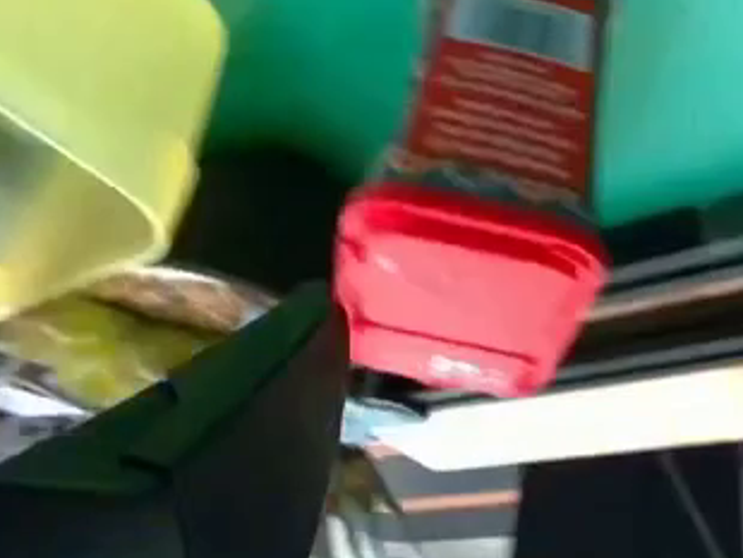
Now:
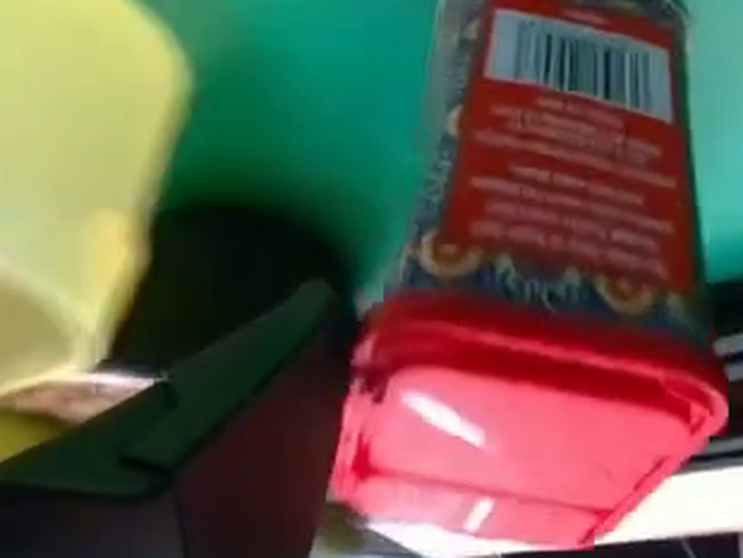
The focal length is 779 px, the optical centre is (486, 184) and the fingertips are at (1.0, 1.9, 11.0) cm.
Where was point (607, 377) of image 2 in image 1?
[513, 243]
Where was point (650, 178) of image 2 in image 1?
[565, 111]
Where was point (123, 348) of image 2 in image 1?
[178, 249]
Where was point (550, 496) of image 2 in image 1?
[486, 343]
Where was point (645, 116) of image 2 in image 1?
[568, 66]
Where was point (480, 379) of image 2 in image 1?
[427, 244]
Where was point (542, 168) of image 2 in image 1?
[484, 103]
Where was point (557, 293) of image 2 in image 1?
[482, 186]
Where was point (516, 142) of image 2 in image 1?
[466, 84]
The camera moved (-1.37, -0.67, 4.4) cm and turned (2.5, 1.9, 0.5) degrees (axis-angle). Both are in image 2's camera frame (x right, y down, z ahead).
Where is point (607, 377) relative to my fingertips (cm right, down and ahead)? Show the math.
Match in image 1: (513, 243)
Lens distortion: small
Without the rotation = (513, 243) rotated by (-2.5, -1.9, -0.5) degrees = (488, 277)
Shift in x = 488 - 607 = -119 px
Pixels from centre = 488 - 486 = 2 px
Depth = (focal length · move right - pixels from centre · move ahead) / shift = (779 · (-1.37) - 2 · 4.4) / (-119) = (-1067.23 - 8.8) / (-119) = -1076.03 / (-119) = 9.0 cm
Right of the camera = (x - centre x) · depth / focal length = (607 - 486) · 9.0 / 779 = 1.4 cm
Down from the camera = (y - centre y) · depth / focal length = (377 - 184) · 9.0 / 779 = 2.2 cm
Offset = (right, down, depth) - fingertips = (1.4, 2.2, 9.0) - (1.0, 1.9, 11.0) = (0.4, 0.3, -2.0) cm
Is that point where the fingertips would close? yes
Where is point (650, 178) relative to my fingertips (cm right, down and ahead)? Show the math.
Match in image 1: (565, 111)
Lens distortion: small
Without the rotation = (565, 111) rotated by (-2.5, -1.9, -0.5) degrees = (538, 145)
Shift in x = 538 - 650 = -112 px
Pixels from centre = 538 - 486 = 52 px
Depth = (focal length · move right - pixels from centre · move ahead) / shift = (779 · (-1.37) - 52 · 4.4) / (-112) = (-1067.23 - 228.8) / (-112) = -1296.03 / (-112) = 11.6 cm
Right of the camera = (x - centre x) · depth / focal length = (650 - 486) · 11.6 / 779 = 2.4 cm
Down from the camera = (y - centre y) · depth / focal length = (178 - 184) · 11.6 / 779 = -0.1 cm
Offset = (right, down, depth) - fingertips = (2.4, -0.1, 11.6) - (1.0, 1.9, 11.0) = (1.4, -2.0, 0.6) cm
Is that point where the fingertips would close? maybe
